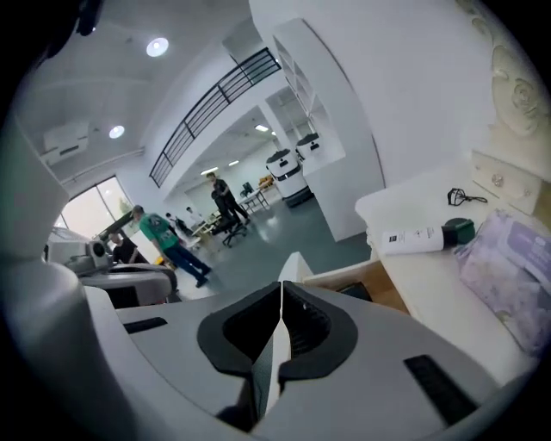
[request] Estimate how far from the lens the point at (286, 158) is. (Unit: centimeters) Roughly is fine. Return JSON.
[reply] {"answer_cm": 219}
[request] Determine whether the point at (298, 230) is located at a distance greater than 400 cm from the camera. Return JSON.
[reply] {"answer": false}
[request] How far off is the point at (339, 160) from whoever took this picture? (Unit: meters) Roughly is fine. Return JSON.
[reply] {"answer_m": 0.86}
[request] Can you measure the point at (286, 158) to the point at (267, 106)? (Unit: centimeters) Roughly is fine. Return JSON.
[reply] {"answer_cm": 156}
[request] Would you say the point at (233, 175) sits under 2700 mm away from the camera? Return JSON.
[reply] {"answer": false}
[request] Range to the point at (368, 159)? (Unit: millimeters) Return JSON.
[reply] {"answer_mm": 805}
